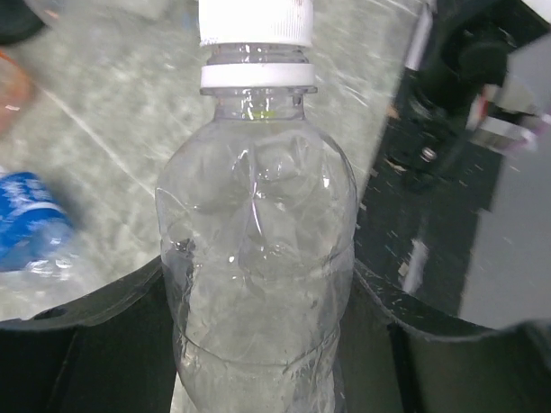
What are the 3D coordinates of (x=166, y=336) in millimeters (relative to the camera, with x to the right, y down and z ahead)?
(-33, 39, 105)

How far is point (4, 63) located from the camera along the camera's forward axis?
345 millimetres

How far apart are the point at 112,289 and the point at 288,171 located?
0.185 feet

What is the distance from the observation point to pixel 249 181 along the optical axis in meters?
0.087

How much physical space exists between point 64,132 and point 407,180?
14.37 inches

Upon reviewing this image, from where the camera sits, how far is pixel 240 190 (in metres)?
0.088

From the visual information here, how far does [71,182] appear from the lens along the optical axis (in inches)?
14.25

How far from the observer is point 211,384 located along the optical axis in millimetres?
93

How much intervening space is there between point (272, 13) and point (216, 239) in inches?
2.15

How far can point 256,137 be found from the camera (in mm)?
88

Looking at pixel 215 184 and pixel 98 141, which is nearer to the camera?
pixel 215 184

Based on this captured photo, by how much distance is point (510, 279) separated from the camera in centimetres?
32.6

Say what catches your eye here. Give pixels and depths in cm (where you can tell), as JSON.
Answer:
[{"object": "clear bottle", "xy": [257, 253]}, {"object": "white cap", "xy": [257, 15], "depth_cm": 7.9}]

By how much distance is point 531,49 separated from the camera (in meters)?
0.400

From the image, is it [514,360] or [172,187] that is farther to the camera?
[172,187]

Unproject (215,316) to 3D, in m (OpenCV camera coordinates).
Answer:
(-0.015, 0.028, 0.088)

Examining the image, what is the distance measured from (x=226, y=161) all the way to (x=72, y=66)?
410mm

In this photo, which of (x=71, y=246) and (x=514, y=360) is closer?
(x=514, y=360)
